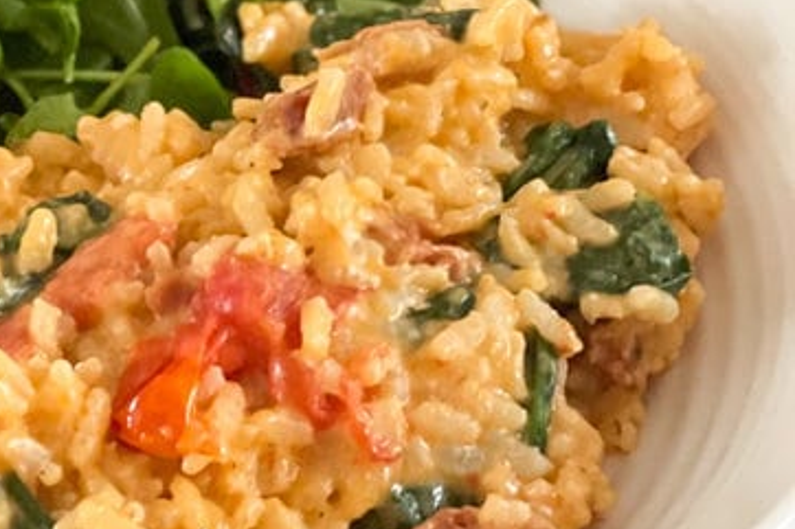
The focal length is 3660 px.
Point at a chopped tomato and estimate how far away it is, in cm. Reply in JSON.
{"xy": [238, 352], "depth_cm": 53.6}
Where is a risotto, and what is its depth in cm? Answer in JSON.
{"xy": [222, 389], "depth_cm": 53.0}
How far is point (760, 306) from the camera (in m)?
0.56
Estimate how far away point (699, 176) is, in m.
0.58
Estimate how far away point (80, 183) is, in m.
0.57
